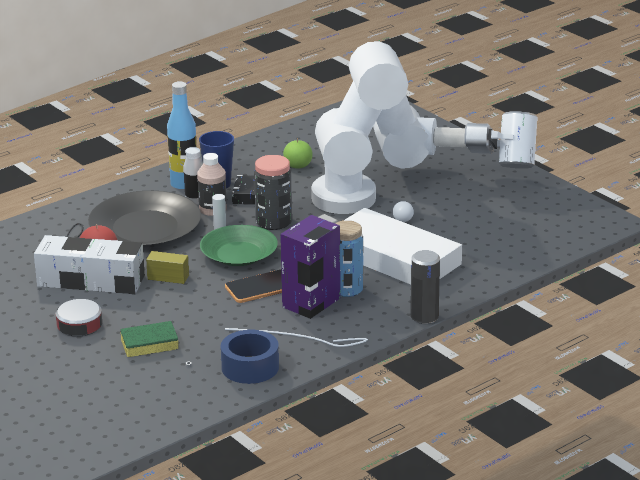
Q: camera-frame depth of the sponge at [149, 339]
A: 3.30 m
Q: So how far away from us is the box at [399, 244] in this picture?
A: 3.55 m
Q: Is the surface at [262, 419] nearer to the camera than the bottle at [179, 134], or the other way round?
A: The bottle at [179, 134]
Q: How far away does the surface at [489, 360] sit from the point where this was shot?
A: 4.87 m
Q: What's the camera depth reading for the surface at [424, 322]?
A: 3.38 m
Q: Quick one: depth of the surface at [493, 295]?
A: 3.47 m
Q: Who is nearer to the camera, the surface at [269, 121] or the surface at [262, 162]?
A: The surface at [262, 162]
